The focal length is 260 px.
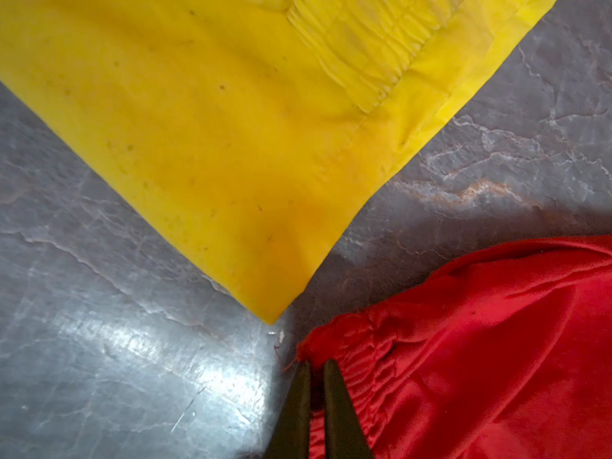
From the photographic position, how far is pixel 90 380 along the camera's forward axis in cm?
11.3

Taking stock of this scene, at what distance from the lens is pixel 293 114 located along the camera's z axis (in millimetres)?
103

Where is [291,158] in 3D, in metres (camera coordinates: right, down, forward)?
(-0.006, -0.027, 0.104)

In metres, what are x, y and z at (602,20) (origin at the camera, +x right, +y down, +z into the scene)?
(0.177, -0.116, 0.144)

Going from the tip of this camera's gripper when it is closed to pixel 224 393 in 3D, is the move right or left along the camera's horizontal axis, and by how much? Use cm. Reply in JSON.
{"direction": "left", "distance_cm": 4.2}

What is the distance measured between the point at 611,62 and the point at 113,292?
0.30 metres

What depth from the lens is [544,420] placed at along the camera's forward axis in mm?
153

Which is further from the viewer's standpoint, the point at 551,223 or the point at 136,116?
the point at 551,223

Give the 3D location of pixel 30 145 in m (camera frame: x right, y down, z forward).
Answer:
(-0.102, -0.029, 0.100)

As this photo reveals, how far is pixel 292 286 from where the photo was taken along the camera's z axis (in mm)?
108

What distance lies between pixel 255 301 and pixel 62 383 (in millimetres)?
86

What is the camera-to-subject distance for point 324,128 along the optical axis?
0.351 feet

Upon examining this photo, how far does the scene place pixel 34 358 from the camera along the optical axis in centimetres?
10.8

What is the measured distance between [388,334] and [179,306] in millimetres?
94

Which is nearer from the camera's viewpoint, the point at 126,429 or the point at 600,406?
the point at 126,429

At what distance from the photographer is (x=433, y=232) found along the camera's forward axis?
137mm

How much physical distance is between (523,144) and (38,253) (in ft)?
0.78

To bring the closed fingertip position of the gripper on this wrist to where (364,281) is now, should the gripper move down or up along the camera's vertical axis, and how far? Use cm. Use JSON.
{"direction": "up", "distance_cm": 2.5}

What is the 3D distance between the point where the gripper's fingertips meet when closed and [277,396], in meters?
0.05

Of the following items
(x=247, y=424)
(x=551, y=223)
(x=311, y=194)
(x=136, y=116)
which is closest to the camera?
(x=136, y=116)

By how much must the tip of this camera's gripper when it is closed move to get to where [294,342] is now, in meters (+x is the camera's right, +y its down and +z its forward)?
(-0.009, 0.002, 0.034)

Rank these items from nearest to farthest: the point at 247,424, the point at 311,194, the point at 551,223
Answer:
the point at 311,194 → the point at 247,424 → the point at 551,223

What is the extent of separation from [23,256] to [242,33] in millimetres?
114

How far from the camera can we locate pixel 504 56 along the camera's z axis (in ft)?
0.43

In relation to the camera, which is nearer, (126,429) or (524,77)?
(126,429)

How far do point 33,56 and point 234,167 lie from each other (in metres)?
0.06

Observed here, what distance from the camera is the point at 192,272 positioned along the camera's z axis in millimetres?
116
